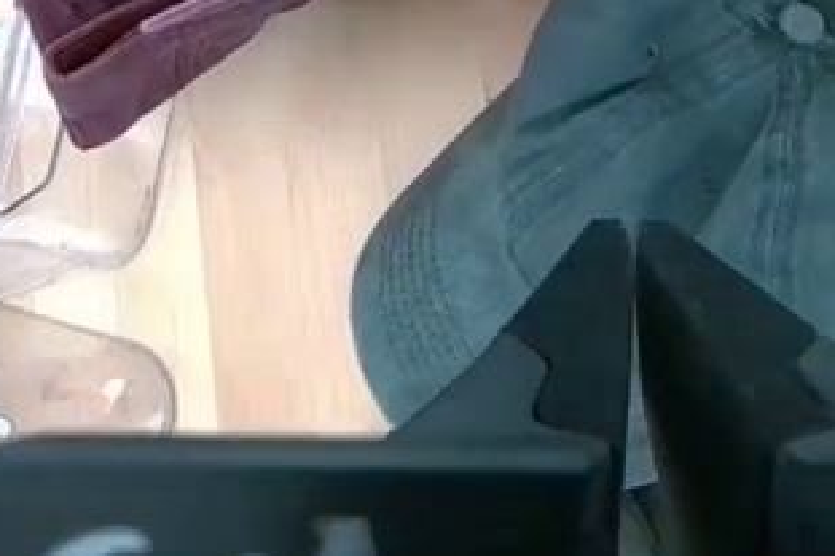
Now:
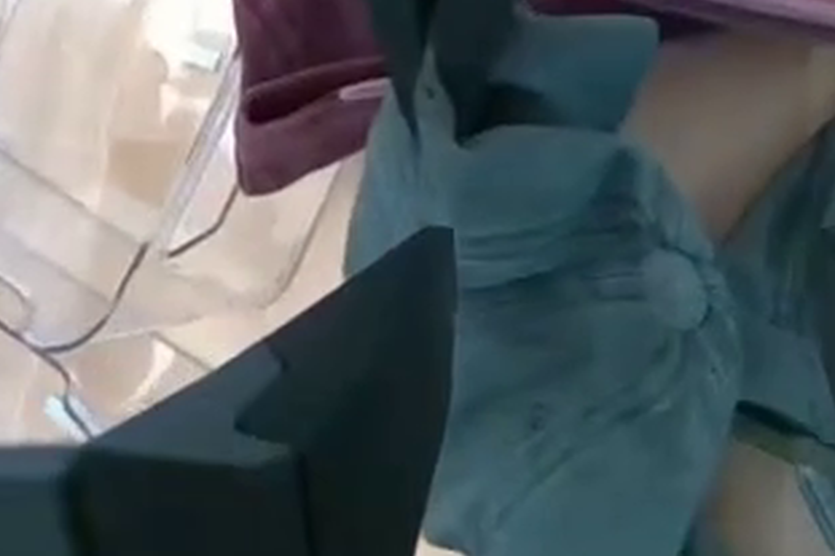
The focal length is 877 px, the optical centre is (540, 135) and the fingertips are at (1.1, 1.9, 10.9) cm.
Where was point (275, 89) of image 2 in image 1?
[75, 39]
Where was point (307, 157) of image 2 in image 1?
[132, 98]
